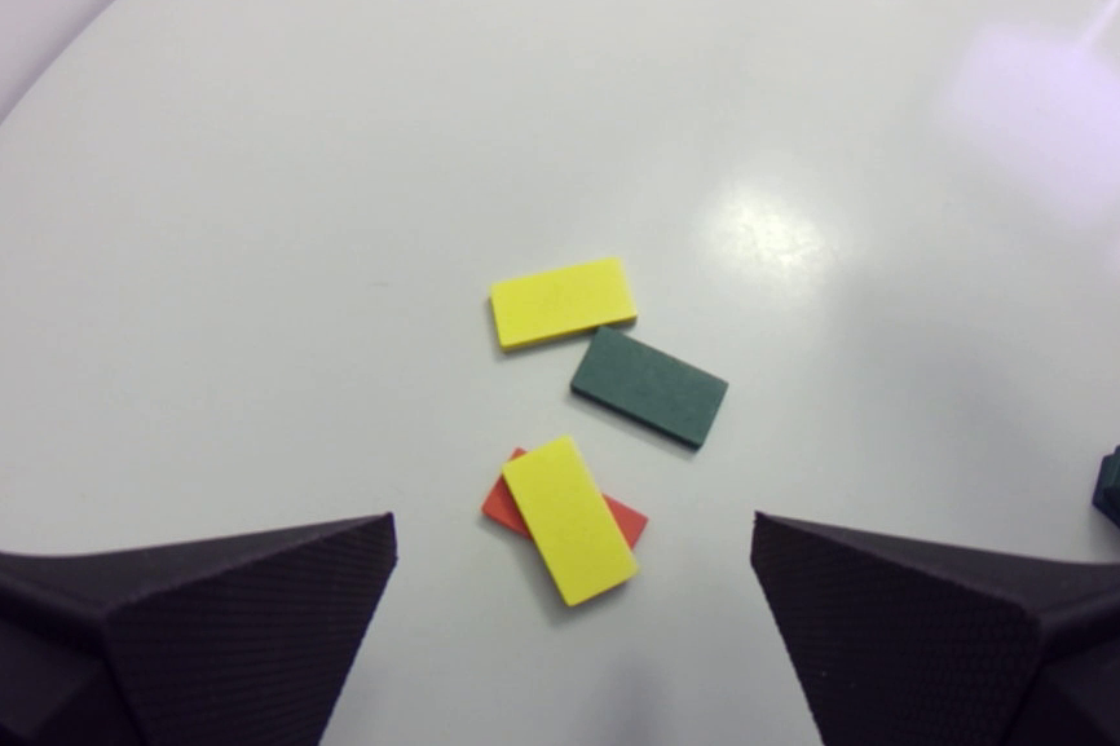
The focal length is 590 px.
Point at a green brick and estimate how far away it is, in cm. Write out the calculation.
Position in the image: (648, 384)
Endpoints: (584, 355), (714, 419)
Size in the image = √((714 − 584)² + (419 − 355)²) = 145 px
True size ≈ 4.2 cm
Depth = focal length × true size ÷ size in the image = 590 × 4.2 ÷ 145 = 17.1 cm
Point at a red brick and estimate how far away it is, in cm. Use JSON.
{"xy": [501, 506], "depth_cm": 15.9}
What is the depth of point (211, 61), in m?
0.238
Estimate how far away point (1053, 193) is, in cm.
19.2
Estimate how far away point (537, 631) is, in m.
0.152
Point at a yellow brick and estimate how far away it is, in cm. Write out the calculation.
Position in the image: (569, 521)
Endpoints: (534, 450), (604, 590)
Size in the image = √((604 − 534)² + (590 − 450)²) = 157 px
True size ≈ 4.2 cm
Depth = focal length × true size ÷ size in the image = 590 × 4.2 ÷ 157 = 15.8 cm
